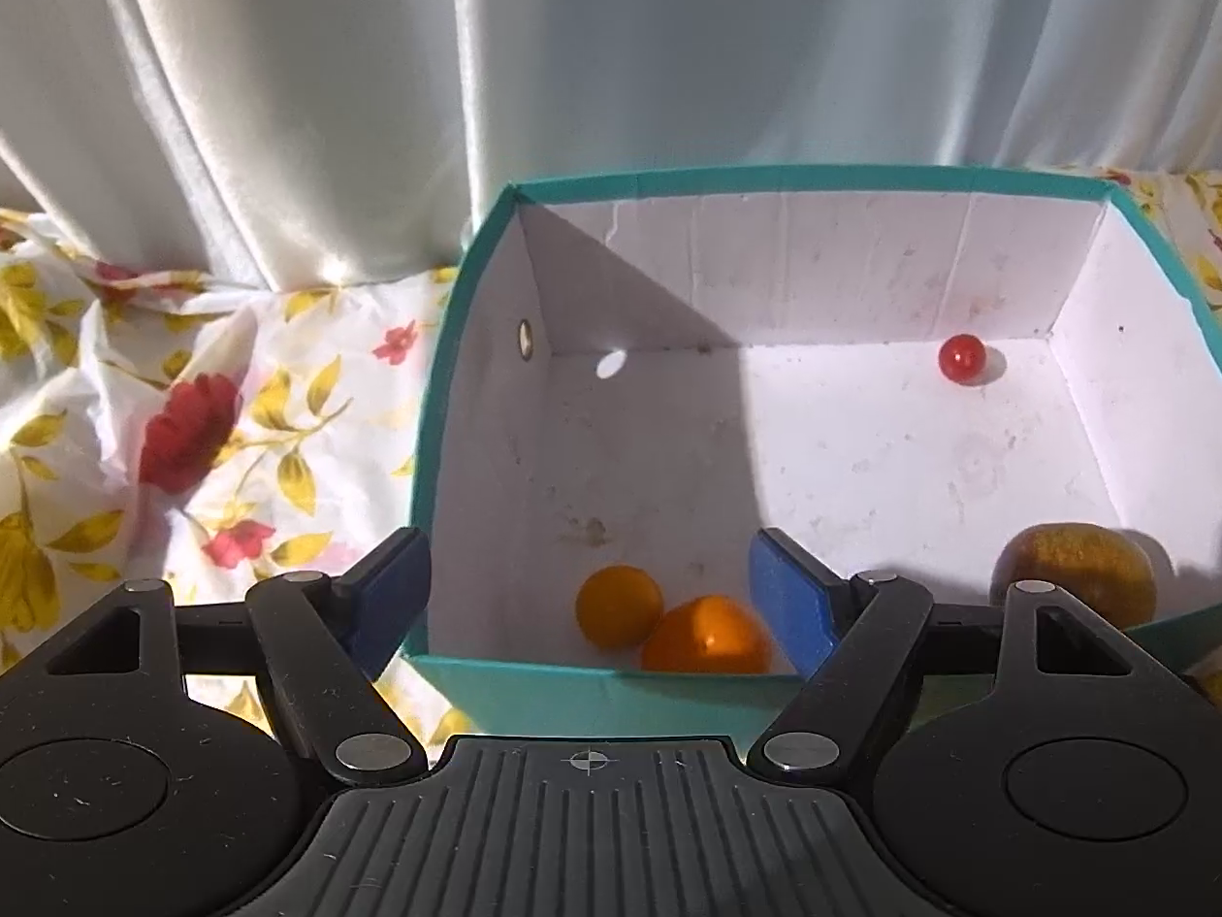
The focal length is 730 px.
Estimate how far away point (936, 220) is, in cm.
29.7
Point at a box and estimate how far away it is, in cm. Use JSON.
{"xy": [672, 362], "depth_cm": 36.4}
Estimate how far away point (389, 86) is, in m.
0.341
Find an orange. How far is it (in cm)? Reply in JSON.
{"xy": [619, 604], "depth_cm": 24.9}
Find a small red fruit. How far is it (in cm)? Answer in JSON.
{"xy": [963, 358], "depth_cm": 32.4}
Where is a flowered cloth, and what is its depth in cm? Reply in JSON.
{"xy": [31, 423], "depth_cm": 30.0}
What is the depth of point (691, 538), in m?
0.299
